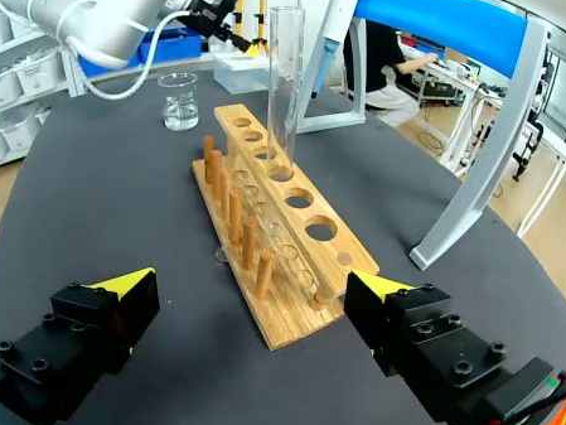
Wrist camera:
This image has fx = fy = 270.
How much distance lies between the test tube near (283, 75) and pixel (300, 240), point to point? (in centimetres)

Straight-line distance, the test tube near (283, 75) to pixel (300, 240): 10.1 centimetres.

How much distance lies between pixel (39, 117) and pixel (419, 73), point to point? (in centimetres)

Straight-line distance, pixel (39, 117) to pixel (419, 73): 381.2 centimetres.

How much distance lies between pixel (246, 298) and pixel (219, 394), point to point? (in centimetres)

Straight-line distance, pixel (246, 298) to pixel (219, 394): 8.4 centimetres.

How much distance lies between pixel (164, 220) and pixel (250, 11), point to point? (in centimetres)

Straight-line distance, pixel (164, 220) to pixel (250, 11): 232.6 centimetres.

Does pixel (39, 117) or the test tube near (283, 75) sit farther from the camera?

Given pixel (39, 117) and the test tube near (283, 75), the farther one from the lens is pixel (39, 117).

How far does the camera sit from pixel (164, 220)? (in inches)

In camera coordinates, pixel (164, 220) has a depth of 10.6 inches.

